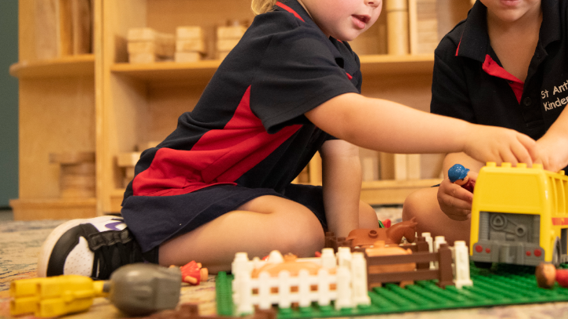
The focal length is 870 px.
A straight line from the black and white sneaker at pixel (88, 248) to the yellow plastic toy at pixel (524, 216) would be 49.1 cm long.
The distance from the camera to pixel (522, 153) is 91.1 cm.
Pixel (174, 236) and pixel (287, 42) sit about 26.8 cm from each other.
